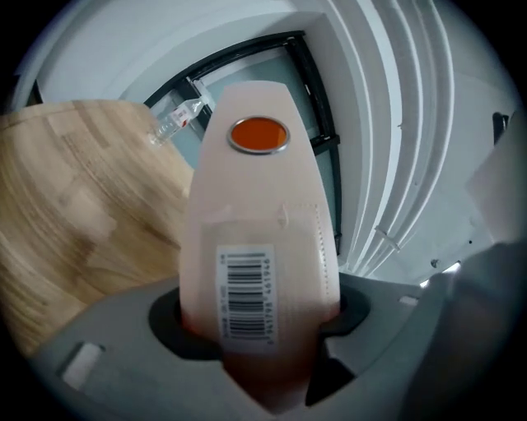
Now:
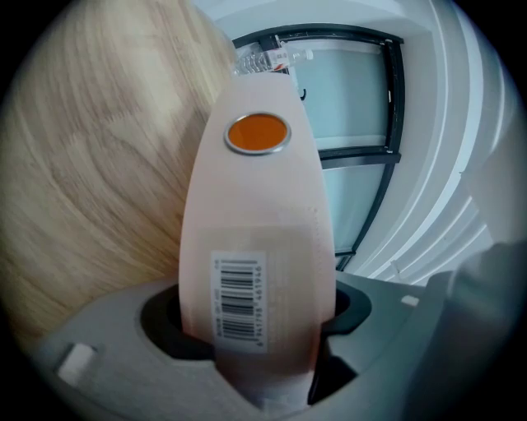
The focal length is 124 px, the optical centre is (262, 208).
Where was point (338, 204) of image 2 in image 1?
hidden
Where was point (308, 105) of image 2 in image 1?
hidden
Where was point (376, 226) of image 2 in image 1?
[346, 204]
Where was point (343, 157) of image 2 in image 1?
hidden
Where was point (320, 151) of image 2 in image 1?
hidden
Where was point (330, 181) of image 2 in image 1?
hidden
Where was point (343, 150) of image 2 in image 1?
hidden
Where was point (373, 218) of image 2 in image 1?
[340, 198]
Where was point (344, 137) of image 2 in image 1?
hidden
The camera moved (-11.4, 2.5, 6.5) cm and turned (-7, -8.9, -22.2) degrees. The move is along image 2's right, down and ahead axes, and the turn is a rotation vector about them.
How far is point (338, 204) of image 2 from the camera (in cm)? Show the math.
Match in image 1: hidden, so can't triangulate
Depth by eye ≈ 122.1 cm
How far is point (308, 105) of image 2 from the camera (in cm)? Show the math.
Match in image 1: hidden, so can't triangulate
Depth by eye ≈ 66.2 cm
